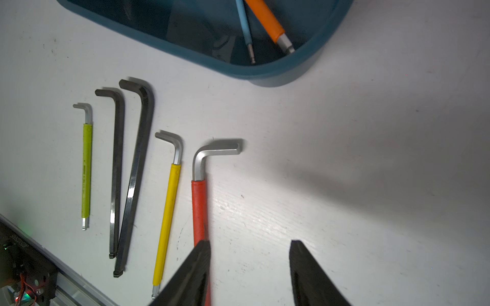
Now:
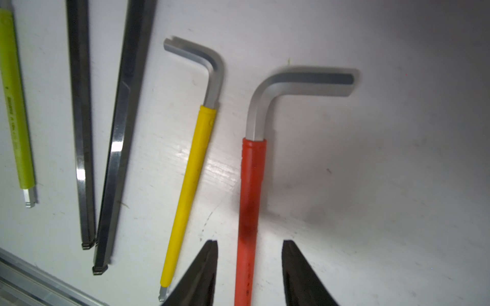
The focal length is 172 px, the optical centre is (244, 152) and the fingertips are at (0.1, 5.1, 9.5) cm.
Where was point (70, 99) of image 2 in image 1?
[111, 164]
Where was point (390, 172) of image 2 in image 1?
[275, 195]
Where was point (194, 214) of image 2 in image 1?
[173, 230]
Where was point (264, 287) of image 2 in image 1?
[218, 285]
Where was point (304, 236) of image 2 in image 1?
[236, 242]
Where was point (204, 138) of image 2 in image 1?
[175, 181]
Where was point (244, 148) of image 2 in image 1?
[192, 186]
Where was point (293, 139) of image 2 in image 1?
[220, 178]
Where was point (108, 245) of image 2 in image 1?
[124, 255]
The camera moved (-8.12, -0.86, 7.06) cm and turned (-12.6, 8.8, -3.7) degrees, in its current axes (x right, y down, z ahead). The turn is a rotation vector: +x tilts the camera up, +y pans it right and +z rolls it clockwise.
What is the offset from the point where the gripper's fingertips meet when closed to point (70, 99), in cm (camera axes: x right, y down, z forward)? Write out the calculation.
In image 1: (111, 164)
Lens distortion: small, but non-square pixels can throw off triangulation
Depth by eye ~ 11.9 cm
Right of the camera ~ -12.1 cm
Down from the camera ~ -3.5 cm
Offset = (right, down, depth) - fingertips = (-12.1, -3.5, 11.9) - (0.1, 5.1, 9.5) = (-12.2, -8.6, 2.4) cm
If I closed now, would that point be between the fingertips? no
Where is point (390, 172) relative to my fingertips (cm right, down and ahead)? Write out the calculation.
In image 1: (275, 195)
Lens distortion: small
Without the rotation = (275, 195) rotated by (12.6, -8.8, 3.7) degrees = (246, 157)
Shift in x = 246 - 390 = -144 px
Pixels from centre = 246 - 244 = 2 px
Depth = (focal length * move right - pixels from centre * move ahead) / shift = (172 * (-8.12) - 2 * 7.06) / (-144) = (-1396.64 - 14.12) / (-144) = -1410.76 / (-144) = 9.8 cm
Right of the camera = (x - centre x) * depth / focal length = (390 - 244) * 9.8 / 172 = 8.3 cm
Down from the camera = (y - centre y) * depth / focal length = (172 - 152) * 9.8 / 172 = 1.1 cm
Offset = (right, down, depth) - fingertips = (8.3, 1.1, 9.8) - (0.1, 5.1, 9.5) = (8.2, -4.0, 0.3) cm
If I closed now, would that point be between the fingertips? no
